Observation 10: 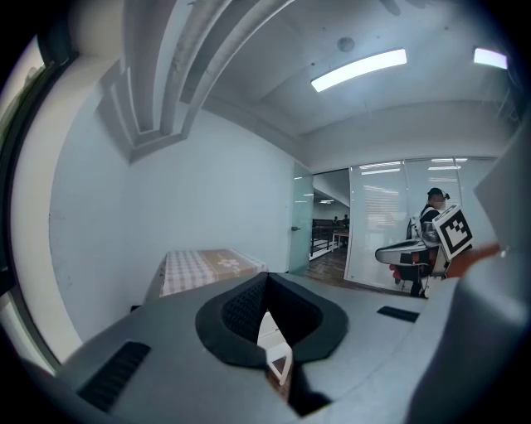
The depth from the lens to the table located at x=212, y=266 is 0.88 metres.
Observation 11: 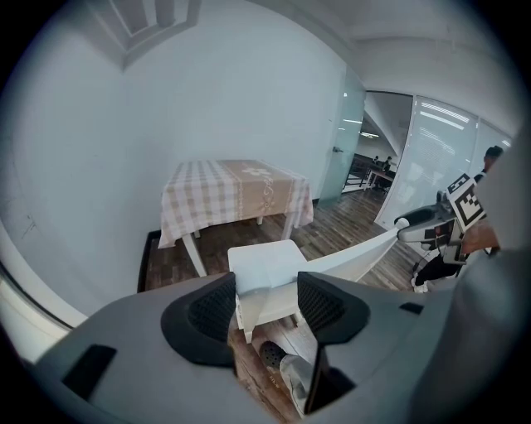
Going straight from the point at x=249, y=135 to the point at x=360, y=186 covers 3.95 metres.
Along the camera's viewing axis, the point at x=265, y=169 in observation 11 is 0.83 metres out.
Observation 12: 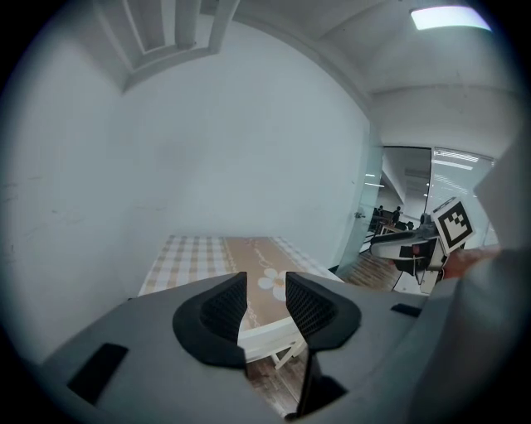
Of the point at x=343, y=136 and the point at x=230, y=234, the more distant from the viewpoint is the point at x=343, y=136.
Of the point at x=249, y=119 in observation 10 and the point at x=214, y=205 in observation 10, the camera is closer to the point at x=214, y=205 in observation 10.
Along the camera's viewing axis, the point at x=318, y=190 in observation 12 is 1.13 metres out.
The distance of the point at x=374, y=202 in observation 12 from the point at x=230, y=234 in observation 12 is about 2.19 metres.
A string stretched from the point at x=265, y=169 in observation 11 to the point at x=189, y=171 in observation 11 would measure 0.48 metres.
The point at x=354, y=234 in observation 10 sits 2.09 metres from the camera.
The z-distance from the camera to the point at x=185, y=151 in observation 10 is 1.18 metres.
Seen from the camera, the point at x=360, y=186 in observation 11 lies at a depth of 3.40 metres.
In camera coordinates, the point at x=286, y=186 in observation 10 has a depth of 2.29 metres.
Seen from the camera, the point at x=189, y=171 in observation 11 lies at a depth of 0.66 metres.
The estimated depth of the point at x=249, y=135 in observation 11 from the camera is 1.07 metres.
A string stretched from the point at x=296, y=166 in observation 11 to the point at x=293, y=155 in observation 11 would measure 0.14 metres.
